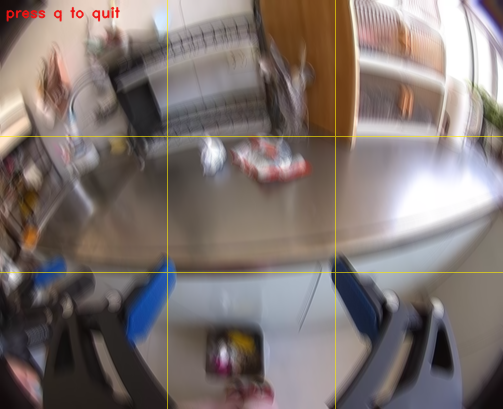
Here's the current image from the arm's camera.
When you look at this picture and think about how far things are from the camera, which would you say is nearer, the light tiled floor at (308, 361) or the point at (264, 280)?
the point at (264, 280)
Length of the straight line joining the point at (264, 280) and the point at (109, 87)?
~85.6 cm
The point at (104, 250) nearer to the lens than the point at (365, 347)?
yes
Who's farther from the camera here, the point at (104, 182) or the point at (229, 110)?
the point at (104, 182)
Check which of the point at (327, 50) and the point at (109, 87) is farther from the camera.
the point at (109, 87)
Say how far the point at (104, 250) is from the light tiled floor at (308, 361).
~91.7 cm
